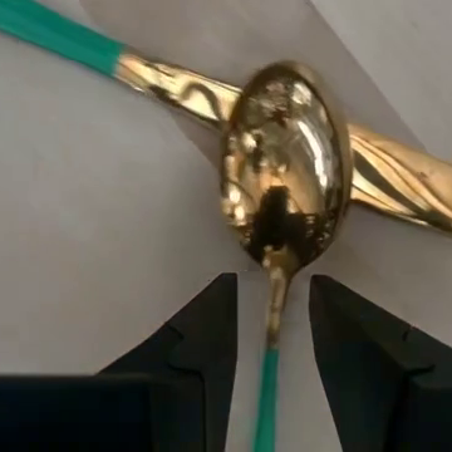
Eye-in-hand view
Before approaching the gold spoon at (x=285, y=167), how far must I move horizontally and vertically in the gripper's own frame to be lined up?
0.2 centimetres to the right; 3.2 centimetres up
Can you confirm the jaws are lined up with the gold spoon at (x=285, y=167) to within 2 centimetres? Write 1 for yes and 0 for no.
0
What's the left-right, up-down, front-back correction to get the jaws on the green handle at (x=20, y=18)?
7.0 centimetres to the left; 6.9 centimetres up; 2.8 centimetres forward
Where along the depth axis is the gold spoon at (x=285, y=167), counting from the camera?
10.4 centimetres
